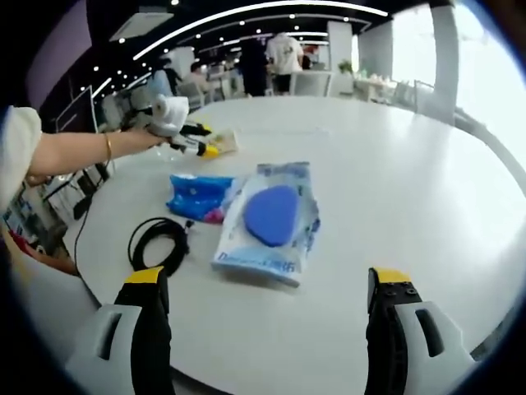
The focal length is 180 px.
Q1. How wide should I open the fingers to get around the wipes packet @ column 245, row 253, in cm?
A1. Approximately 12.8 cm.

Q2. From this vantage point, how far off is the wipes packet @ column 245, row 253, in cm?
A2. Approximately 19.9 cm.

